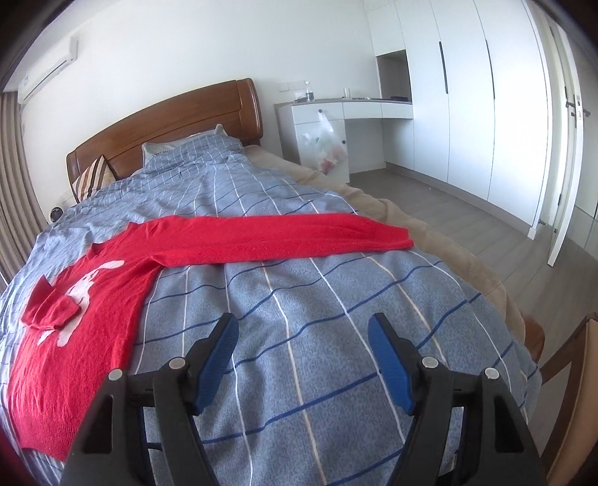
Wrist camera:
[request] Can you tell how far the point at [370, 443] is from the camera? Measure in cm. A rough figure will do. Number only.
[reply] 9
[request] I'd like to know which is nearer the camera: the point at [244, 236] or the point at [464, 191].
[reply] point at [244, 236]
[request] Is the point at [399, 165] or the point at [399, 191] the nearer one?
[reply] point at [399, 191]
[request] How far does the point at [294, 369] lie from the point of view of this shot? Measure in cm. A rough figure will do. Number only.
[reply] 14
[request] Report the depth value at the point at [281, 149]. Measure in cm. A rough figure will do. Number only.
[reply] 192
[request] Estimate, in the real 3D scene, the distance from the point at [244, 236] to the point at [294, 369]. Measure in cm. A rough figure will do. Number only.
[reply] 20
